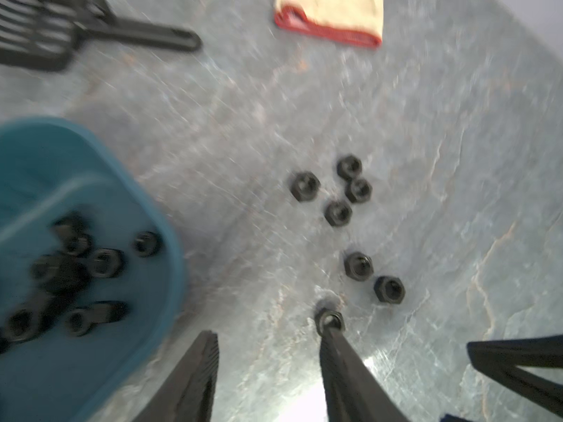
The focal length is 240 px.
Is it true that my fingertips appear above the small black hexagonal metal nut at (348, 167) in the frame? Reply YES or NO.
NO
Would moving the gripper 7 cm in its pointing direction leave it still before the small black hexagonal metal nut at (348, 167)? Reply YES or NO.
YES
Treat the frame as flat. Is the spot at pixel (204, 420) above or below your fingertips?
below
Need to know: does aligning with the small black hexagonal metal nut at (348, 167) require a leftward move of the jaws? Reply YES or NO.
NO
